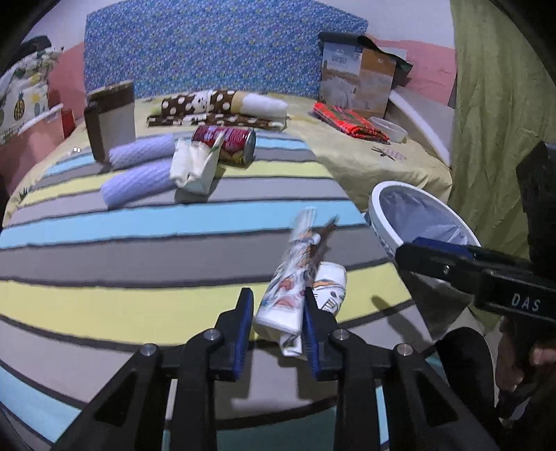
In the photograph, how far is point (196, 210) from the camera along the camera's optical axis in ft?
0.69

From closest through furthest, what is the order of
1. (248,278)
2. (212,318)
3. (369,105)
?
(212,318) → (248,278) → (369,105)

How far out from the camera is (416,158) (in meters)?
0.77

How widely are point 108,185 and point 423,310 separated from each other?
1.329 feet

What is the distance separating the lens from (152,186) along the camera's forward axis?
21.3 cm

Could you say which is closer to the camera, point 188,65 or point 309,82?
point 188,65

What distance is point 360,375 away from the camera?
5.6cm

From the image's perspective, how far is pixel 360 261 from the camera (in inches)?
7.66

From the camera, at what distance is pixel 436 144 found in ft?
2.65

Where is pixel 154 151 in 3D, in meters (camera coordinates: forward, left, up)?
(0.270, 0.185, 0.134)

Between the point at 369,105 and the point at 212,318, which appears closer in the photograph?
the point at 212,318

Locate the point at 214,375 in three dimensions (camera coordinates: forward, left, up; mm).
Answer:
(64, 22, -50)

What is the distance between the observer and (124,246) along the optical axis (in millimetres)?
164

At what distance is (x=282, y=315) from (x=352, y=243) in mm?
139

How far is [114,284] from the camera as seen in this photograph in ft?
0.44

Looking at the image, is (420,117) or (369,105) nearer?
(420,117)

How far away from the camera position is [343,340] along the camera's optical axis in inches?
2.91

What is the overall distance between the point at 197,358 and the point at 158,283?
0.343ft

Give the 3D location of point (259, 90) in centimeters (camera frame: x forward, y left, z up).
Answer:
(116.8, 10.4, 99.2)

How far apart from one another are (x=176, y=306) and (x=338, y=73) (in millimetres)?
1416

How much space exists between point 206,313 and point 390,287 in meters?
0.16

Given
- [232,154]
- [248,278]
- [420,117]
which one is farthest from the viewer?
[420,117]

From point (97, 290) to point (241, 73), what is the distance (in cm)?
144.0
